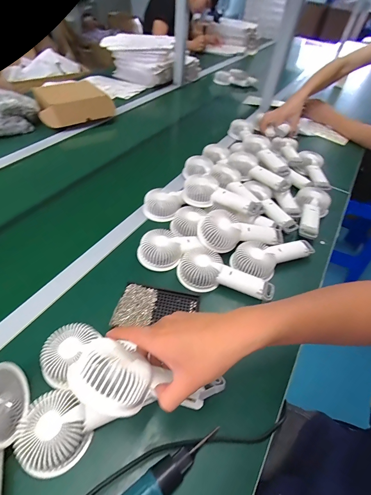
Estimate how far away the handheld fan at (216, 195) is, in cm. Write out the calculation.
Edge pixels: (182, 193), (262, 206)
True size: about 18.8 cm
Apparent size = sqrt((262 - 182)^2 + (206 - 193)^2) = 81 px
Focal length: about 260 px
Depth = focal length * true size / apparent size = 260 * 18.8 / 81 = 60.3 cm
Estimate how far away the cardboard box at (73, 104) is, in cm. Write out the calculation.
Edge pixels: (38, 115), (112, 100)
True size: about 26.3 cm
Apparent size = sqrt((112 - 38)^2 + (115 - 100)^2) = 76 px
Depth = focal length * true size / apparent size = 260 * 26.3 / 76 = 90.0 cm
